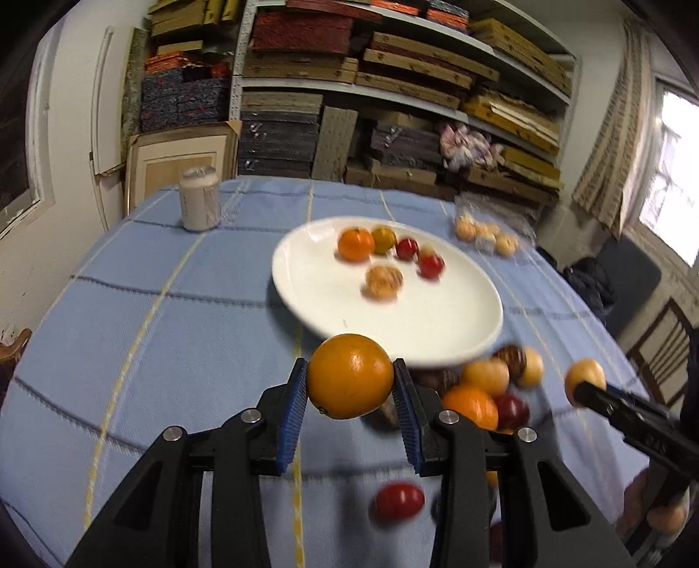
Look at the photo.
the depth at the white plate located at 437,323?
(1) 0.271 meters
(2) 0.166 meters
(1) 0.271 meters
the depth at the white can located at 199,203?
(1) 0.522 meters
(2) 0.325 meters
(2) 0.325 meters
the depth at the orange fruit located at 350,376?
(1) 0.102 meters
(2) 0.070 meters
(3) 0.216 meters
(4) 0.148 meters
(1) 0.102 meters
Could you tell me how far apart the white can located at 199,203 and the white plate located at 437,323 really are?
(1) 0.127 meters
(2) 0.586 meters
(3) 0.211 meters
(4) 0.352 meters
(4) 0.352 meters
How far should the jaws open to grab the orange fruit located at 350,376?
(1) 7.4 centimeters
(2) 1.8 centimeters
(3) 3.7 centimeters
(3) 3.7 centimeters
